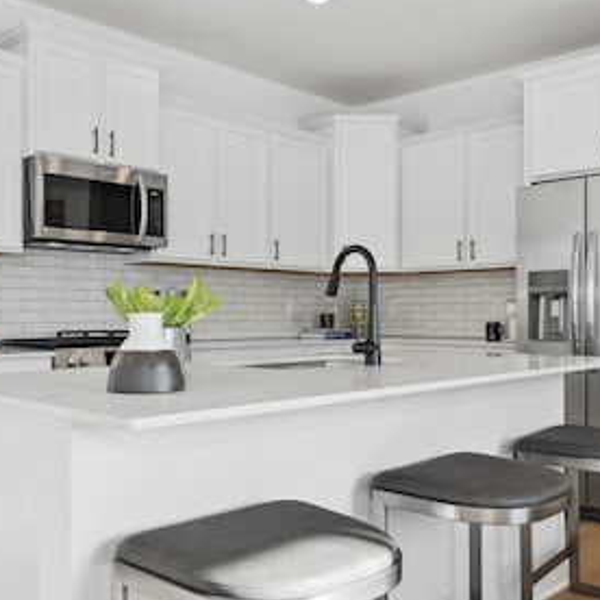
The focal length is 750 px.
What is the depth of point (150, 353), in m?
1.700
